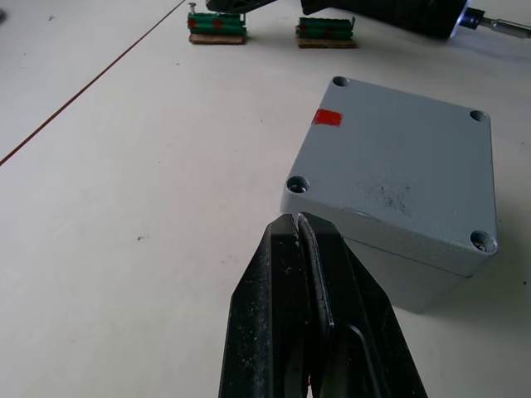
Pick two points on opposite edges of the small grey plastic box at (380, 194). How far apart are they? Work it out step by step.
Real span ≈ 7.0 cm
Endpoints: (290, 172), (495, 223)
Span in the image = √((495 - 290)² + (223 - 172)²) = 211 px
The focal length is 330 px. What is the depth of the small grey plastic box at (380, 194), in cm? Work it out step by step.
Distance = focal length · real span / span in the image = 330 · 7.0 / 211 = 10.9 cm
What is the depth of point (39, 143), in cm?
19.8
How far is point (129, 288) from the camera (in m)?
0.148
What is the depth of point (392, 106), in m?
0.144
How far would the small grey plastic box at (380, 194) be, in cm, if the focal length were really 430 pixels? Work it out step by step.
Distance = focal length · real span / span in the image = 430 · 7.0 / 211 = 14.3 cm
